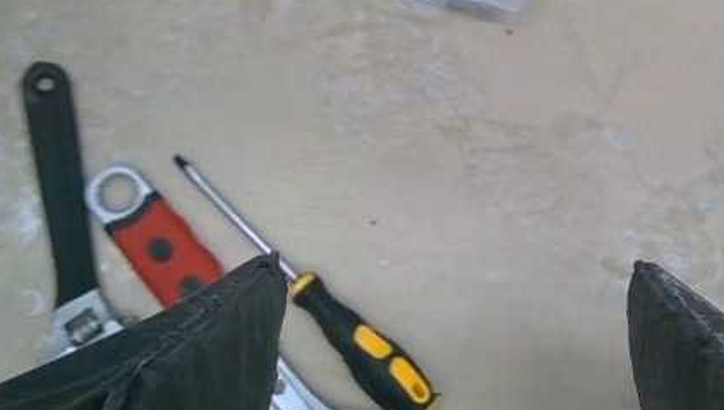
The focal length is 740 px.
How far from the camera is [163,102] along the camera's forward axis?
44.5 cm

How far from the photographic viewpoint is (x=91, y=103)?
1.451 ft

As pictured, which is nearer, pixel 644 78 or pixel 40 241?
pixel 40 241

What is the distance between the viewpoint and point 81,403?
0.08 meters

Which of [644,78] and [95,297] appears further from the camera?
[644,78]

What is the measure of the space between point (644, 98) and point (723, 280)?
13.0cm

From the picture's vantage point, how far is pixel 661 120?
46.1 cm

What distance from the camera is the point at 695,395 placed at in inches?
3.74

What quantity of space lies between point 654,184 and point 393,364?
0.20 metres

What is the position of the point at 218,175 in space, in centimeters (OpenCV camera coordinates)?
(-7.9, -1.7, 44.2)

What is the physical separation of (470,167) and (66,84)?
233mm

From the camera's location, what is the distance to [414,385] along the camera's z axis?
407 mm

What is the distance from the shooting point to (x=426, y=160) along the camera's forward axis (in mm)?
450

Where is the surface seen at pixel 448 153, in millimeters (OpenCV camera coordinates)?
(54, -32, 451)

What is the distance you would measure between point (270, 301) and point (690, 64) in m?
0.42

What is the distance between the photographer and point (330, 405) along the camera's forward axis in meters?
0.43

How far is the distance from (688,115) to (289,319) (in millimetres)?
286

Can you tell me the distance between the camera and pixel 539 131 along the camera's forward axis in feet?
1.49

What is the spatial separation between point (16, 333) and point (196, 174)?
0.12 meters

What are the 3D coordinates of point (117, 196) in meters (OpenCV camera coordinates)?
(-0.131, -0.006, 0.435)
